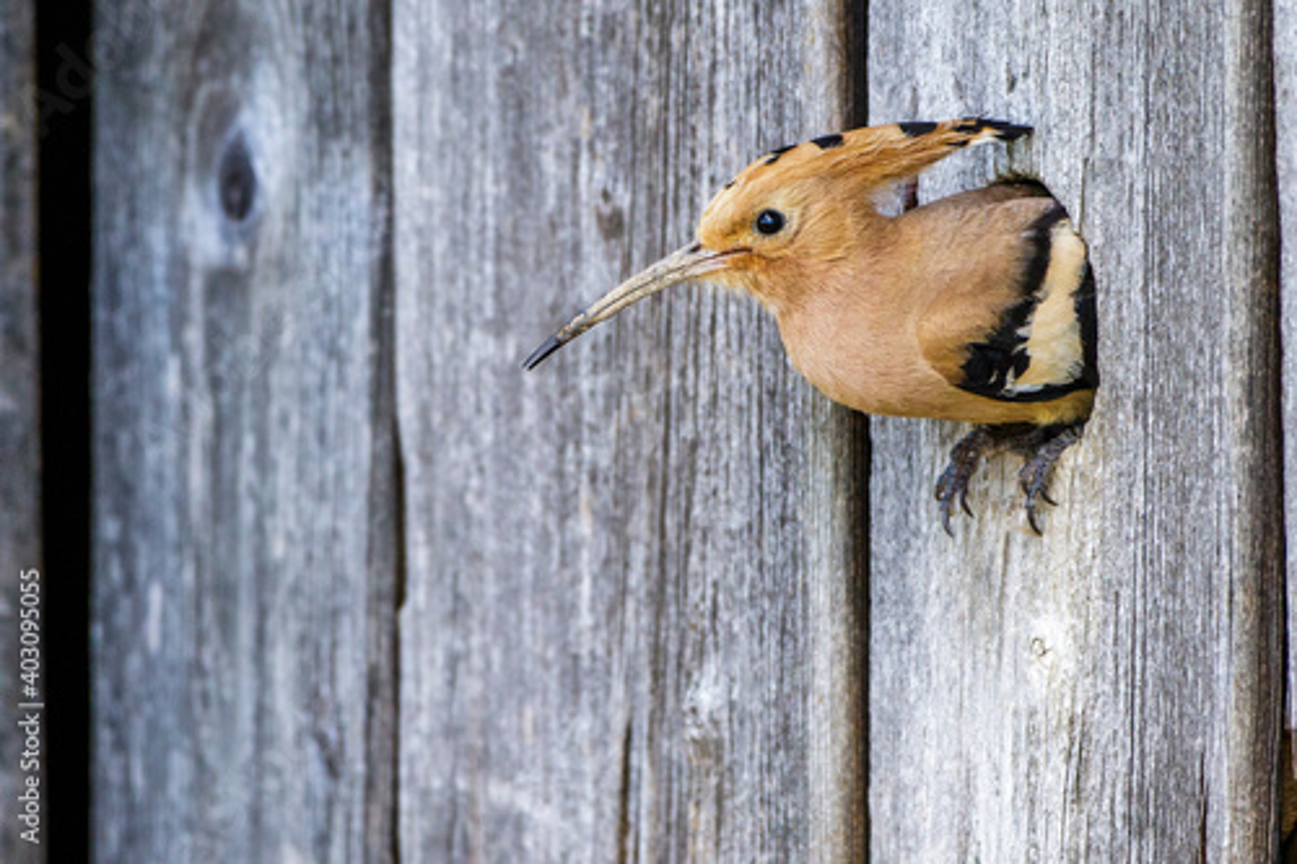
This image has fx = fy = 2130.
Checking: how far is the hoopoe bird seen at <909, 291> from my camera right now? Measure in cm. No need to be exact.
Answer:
52 centimetres.
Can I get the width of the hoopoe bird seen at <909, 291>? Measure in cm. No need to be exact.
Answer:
8 centimetres.
